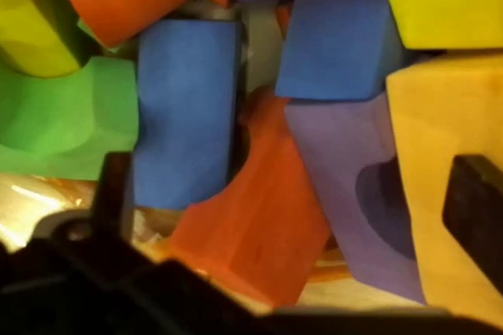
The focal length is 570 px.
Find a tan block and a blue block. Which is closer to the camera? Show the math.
Tan block: pixel (469, 112), depth ≈ 15.1 cm
Blue block: pixel (185, 114), depth ≈ 20.3 cm
Compare the depths: 15.1 < 20.3
Answer: tan block
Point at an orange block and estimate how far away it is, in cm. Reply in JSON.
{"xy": [258, 218], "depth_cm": 19.2}
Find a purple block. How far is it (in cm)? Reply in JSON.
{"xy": [348, 183], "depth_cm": 18.8}
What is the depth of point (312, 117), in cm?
18.4
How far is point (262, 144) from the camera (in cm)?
20.0
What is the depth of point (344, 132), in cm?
17.9
